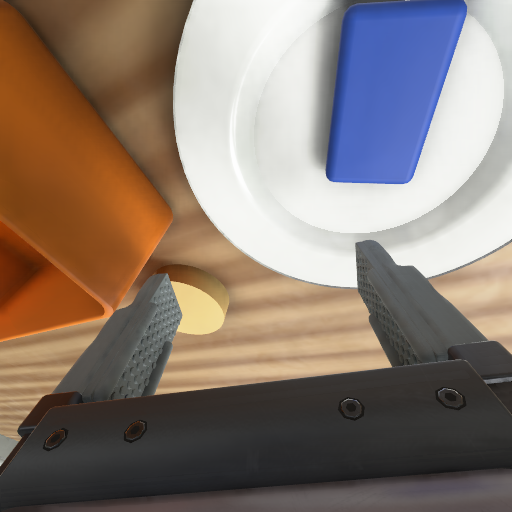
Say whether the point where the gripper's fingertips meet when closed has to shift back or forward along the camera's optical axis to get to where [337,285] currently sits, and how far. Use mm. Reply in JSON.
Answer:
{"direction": "forward", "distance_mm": 60}

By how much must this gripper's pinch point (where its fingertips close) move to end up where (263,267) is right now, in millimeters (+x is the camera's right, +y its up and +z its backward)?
(2, 4, -85)

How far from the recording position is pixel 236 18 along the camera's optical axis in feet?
0.395

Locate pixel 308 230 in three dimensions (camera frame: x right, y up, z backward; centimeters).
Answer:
(3.5, 1.7, -19.6)

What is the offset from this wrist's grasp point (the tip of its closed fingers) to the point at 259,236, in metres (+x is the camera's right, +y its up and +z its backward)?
(-0.001, 0.026, -0.043)

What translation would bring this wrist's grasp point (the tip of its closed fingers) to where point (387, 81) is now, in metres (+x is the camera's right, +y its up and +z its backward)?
(0.052, 0.087, 0.029)

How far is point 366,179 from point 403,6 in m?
0.070

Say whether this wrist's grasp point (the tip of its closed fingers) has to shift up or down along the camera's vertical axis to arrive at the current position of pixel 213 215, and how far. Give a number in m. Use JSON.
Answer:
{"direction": "up", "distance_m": 0.039}

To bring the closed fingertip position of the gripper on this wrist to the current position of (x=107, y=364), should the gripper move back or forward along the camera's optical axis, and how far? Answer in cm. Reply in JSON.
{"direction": "back", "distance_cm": 5.7}

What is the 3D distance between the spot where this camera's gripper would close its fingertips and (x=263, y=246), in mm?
52

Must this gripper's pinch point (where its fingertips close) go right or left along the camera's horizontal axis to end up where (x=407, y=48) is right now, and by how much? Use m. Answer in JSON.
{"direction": "right", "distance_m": 0.056}

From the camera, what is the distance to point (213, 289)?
0.816 feet

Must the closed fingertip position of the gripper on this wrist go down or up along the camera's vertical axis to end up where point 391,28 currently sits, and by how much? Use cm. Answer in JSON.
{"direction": "up", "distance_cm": 10.0}

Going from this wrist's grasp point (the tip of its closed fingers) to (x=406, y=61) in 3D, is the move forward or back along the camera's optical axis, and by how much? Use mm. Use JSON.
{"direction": "back", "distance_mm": 34}

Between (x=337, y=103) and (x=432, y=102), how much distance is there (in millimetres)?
40

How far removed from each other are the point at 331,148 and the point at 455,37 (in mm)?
60

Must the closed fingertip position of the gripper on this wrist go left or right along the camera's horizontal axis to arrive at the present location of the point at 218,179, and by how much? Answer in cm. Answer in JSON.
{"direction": "left", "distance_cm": 2.6}

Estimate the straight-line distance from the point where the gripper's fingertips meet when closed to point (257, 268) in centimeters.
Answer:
8.7

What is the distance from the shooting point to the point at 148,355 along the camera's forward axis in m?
0.120

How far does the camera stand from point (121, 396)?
99 mm
